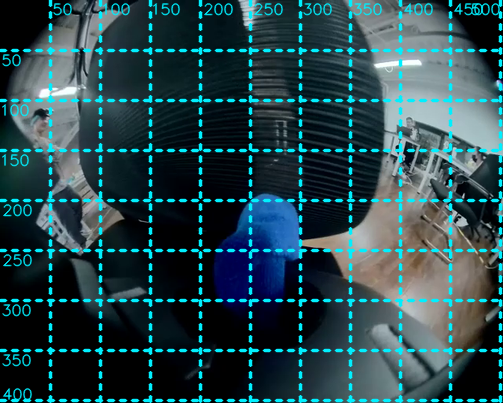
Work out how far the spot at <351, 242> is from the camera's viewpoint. 66.7 centimetres.
